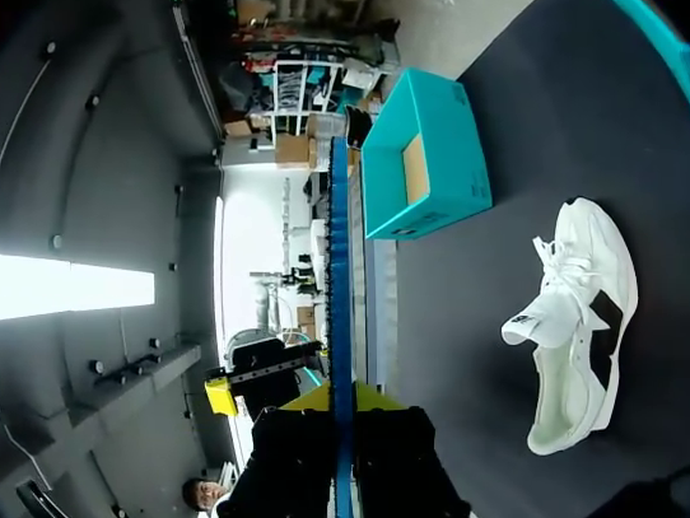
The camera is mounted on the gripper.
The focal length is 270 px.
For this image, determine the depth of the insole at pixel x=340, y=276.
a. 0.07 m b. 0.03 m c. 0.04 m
a

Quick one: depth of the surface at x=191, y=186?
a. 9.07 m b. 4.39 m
b

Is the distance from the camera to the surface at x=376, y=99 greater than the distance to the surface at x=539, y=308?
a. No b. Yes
b

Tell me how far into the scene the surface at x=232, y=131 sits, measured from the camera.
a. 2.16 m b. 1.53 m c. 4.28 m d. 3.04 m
c

